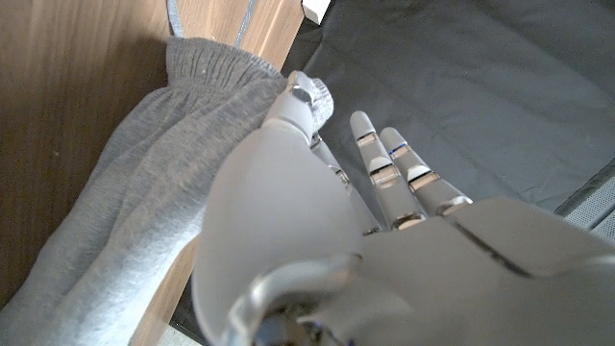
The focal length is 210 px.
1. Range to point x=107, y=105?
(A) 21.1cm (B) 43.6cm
A
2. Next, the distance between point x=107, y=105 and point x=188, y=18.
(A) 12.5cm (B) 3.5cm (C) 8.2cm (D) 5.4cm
A
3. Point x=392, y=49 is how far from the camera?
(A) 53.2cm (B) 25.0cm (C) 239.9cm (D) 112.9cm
A
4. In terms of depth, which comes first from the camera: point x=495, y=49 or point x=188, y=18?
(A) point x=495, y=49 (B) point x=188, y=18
B
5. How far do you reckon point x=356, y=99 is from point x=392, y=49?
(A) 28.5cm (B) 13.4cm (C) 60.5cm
B
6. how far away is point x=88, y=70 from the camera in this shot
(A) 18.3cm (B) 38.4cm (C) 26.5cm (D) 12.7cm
A
